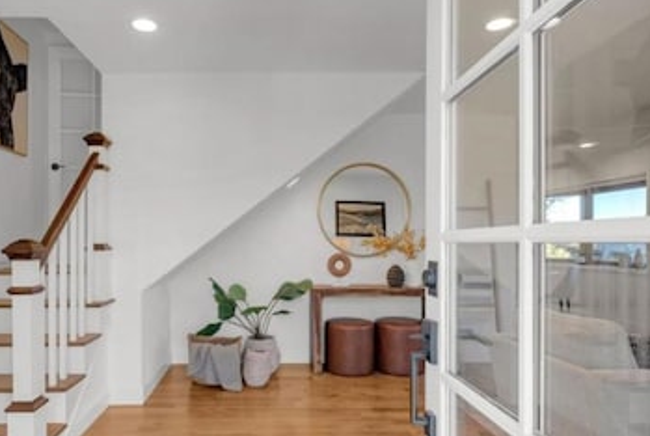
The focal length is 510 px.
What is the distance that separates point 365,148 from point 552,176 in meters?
3.91

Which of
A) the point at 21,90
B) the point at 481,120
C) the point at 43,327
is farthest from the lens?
the point at 21,90

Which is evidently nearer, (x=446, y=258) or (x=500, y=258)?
(x=500, y=258)

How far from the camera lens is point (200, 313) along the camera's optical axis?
14.1 feet

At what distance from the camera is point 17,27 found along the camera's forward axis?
3866 mm

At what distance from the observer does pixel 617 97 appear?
0.64 meters

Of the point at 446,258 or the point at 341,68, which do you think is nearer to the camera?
the point at 446,258

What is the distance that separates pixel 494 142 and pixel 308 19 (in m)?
1.92

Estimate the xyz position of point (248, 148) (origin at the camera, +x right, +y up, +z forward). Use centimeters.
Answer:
(-52, 45, 335)

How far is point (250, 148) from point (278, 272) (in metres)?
1.45

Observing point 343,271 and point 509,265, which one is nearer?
point 509,265

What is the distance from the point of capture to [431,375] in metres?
1.11

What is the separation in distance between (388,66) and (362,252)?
1.76 m

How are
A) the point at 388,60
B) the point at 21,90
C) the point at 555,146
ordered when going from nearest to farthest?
1. the point at 555,146
2. the point at 388,60
3. the point at 21,90

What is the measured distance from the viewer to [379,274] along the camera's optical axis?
180 inches

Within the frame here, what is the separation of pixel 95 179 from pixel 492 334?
2.89 meters

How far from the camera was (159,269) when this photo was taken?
10.8 ft

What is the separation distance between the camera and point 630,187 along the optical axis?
24.0 inches

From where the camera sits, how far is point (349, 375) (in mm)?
4095

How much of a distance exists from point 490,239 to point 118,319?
9.70 feet

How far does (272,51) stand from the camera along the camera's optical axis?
2992 mm

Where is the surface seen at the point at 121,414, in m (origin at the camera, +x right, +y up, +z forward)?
(-1.28, -1.24, 3.05)

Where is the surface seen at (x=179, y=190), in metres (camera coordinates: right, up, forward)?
(-0.97, 0.17, 3.31)
